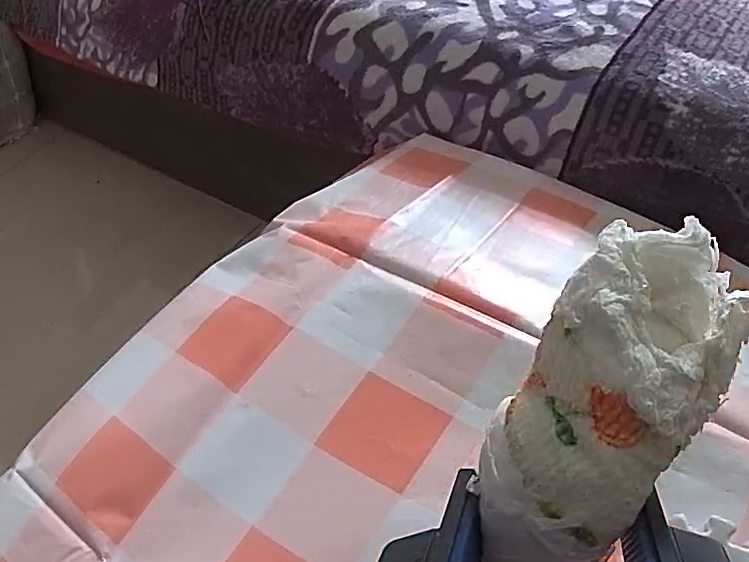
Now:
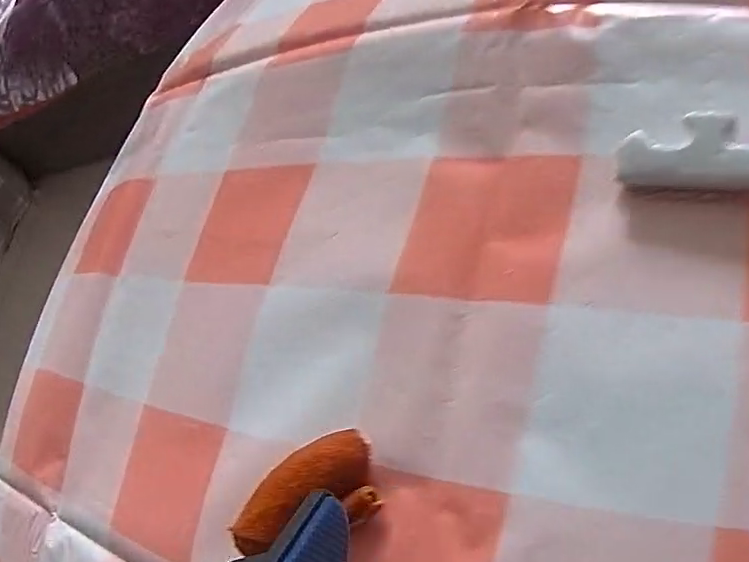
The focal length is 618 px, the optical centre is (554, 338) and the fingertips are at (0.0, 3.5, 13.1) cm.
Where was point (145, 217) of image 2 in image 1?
[274, 357]
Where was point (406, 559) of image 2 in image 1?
out of view
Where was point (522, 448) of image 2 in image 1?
out of view
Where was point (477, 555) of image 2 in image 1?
out of view
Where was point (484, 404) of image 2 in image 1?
out of view
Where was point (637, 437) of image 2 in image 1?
out of view
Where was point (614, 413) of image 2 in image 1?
out of view
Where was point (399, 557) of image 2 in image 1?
out of view
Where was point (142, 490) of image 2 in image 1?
out of view
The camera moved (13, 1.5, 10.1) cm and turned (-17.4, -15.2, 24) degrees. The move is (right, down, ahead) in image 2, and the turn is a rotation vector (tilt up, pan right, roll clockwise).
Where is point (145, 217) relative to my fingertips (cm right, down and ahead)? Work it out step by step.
Match in image 1: (274, 357)
Lens distortion: too large to triangulate
Depth ≈ 25.6 cm
Right of the camera ≈ -20.5 cm
Down from the camera ≈ -6.1 cm
Offset = (right, down, depth) - fingertips = (-20.5, -6.1, 25.6) - (0.0, 3.5, 13.1) = (-20.5, -9.6, 12.5) cm
If I closed now, would that point be between the fingertips? no
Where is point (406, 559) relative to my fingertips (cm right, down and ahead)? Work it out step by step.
Match in image 1: out of view, so can't triangulate
Depth ≈ 16.5 cm
Right of the camera ≈ -4.2 cm
Down from the camera ≈ 6.3 cm
Offset = (right, down, depth) - fingertips = (-4.2, 6.3, 16.5) - (0.0, 3.5, 13.1) = (-4.2, 2.8, 3.4) cm
If I closed now, would that point be between the fingertips? no
